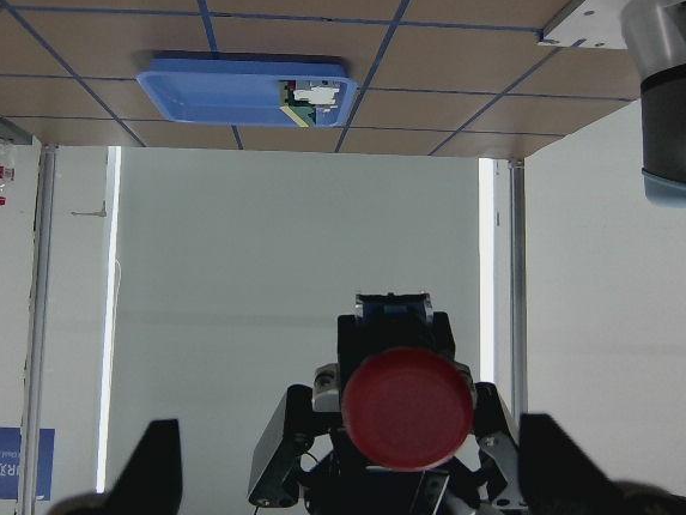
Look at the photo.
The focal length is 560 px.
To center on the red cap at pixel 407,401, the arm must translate right.
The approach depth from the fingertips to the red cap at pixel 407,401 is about 1 inch.
